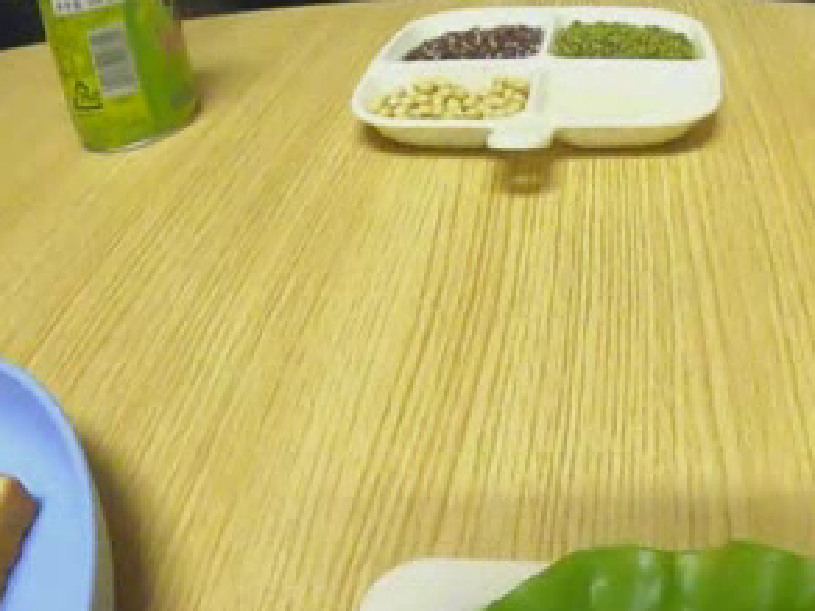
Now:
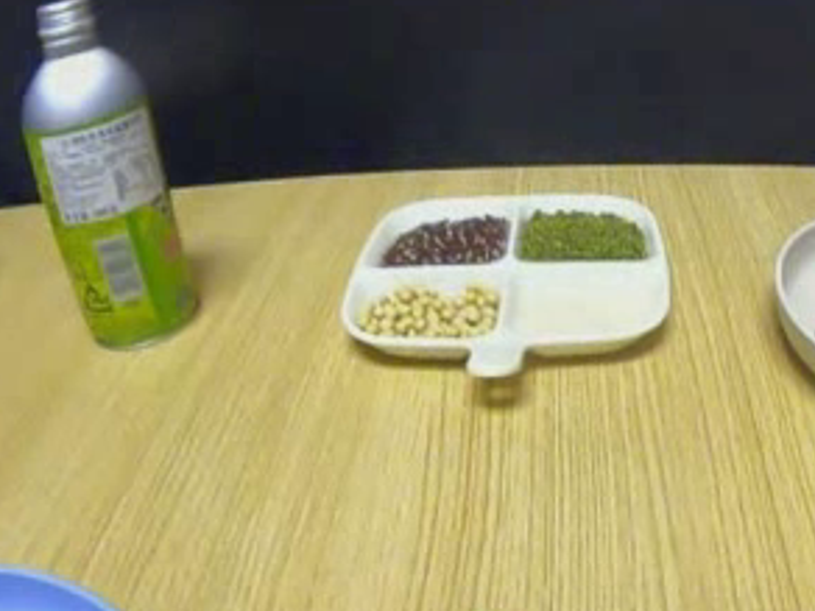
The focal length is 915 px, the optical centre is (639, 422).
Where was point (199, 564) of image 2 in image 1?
[155, 353]
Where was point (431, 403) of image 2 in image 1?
[445, 188]
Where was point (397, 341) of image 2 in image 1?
[411, 125]
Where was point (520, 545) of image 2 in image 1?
[537, 329]
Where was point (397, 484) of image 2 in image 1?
[397, 263]
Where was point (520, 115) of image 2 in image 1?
out of view
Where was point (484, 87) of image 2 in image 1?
out of view
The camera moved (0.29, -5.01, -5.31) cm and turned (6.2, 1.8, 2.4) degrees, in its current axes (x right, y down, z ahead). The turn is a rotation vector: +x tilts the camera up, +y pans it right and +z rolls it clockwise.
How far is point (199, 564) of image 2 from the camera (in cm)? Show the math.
Same point in image 1: (155, 353)
Lens distortion: too large to triangulate
Depth ~ 30.2 cm
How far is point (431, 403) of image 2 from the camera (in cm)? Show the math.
Same point in image 1: (445, 188)
Lens distortion: too large to triangulate
Depth ~ 38.8 cm
